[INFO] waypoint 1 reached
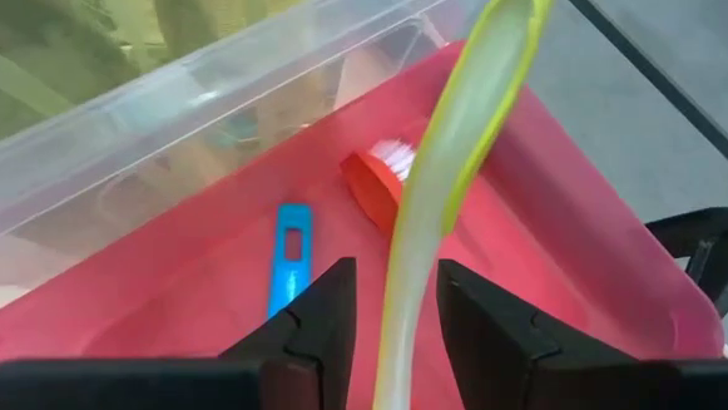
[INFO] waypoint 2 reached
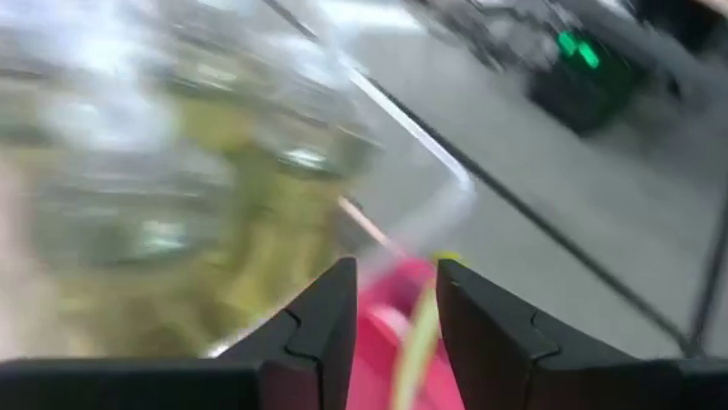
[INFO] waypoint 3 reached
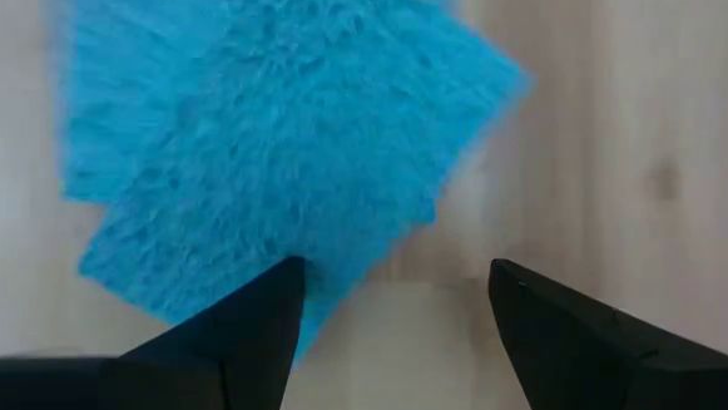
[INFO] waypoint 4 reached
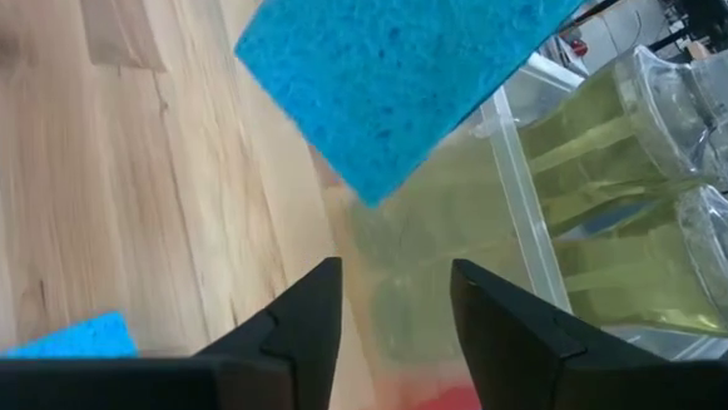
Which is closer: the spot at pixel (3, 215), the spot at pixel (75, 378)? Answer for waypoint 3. spot at pixel (75, 378)
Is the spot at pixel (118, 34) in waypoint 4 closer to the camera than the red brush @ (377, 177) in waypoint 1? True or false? False
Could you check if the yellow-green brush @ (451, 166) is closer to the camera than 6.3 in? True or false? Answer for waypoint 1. True
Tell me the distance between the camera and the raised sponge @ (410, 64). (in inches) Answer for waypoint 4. 4.0
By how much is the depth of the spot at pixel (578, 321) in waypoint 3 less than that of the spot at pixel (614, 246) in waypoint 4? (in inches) 4.2
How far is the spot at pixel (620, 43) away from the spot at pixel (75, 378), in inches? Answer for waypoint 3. 6.3
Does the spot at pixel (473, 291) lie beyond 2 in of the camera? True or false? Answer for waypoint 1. True
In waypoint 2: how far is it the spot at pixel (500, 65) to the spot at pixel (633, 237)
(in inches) 53.6
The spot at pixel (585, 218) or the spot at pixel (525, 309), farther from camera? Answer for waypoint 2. spot at pixel (585, 218)
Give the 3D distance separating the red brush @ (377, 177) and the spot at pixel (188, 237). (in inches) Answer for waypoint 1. 3.6
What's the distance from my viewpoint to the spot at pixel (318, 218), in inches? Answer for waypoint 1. 8.6
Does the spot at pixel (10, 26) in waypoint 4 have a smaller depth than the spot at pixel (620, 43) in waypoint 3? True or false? False
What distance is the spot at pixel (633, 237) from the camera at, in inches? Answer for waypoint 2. 77.4
